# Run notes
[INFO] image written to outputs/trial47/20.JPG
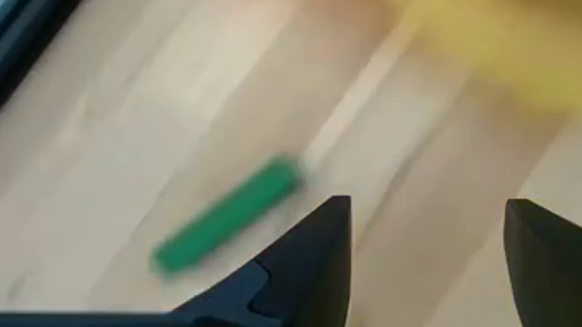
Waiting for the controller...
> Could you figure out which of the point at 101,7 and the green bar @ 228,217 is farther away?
point at 101,7
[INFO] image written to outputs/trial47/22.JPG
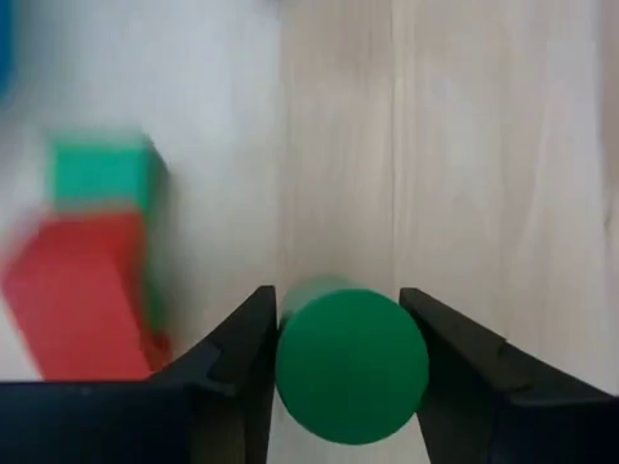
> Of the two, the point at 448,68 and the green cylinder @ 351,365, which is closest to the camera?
green cylinder @ 351,365
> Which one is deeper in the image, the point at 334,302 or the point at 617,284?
point at 617,284
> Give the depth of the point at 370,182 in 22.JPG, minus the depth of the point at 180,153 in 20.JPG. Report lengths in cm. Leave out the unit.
-10.4
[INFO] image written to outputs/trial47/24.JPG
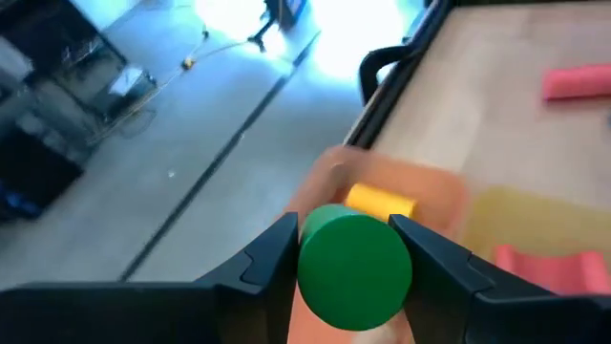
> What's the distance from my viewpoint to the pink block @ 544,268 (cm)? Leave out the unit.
21.6
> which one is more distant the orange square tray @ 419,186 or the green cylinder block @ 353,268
orange square tray
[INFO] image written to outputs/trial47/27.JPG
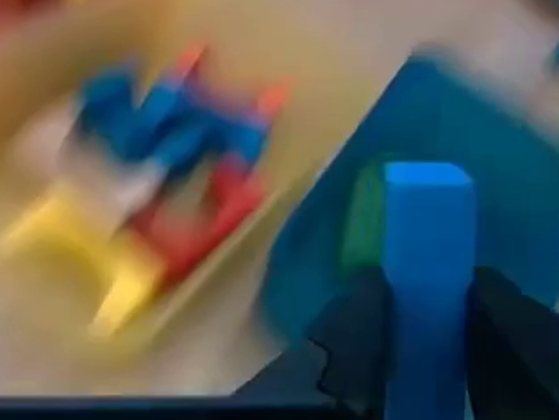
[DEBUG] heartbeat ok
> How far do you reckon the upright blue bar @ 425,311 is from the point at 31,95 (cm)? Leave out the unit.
24.2
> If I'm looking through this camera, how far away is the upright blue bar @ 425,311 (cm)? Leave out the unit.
9.2
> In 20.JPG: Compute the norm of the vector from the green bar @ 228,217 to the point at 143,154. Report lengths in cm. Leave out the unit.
6.6
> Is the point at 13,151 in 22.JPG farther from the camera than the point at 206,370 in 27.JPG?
Nope
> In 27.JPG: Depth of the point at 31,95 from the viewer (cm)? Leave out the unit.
28.0
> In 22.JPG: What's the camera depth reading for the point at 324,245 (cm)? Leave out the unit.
16.3
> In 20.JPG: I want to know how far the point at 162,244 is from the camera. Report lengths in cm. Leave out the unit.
27.0
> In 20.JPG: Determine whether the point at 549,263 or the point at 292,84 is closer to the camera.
point at 549,263
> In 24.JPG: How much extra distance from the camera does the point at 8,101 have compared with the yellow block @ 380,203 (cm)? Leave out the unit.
164.8
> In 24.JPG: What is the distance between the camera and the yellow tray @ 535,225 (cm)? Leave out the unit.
25.1
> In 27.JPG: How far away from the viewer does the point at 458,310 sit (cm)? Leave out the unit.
9.1
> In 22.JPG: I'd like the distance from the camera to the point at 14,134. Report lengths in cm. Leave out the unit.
14.7
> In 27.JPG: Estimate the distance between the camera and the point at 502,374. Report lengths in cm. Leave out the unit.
7.3
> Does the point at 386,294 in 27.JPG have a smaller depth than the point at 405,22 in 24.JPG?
Yep
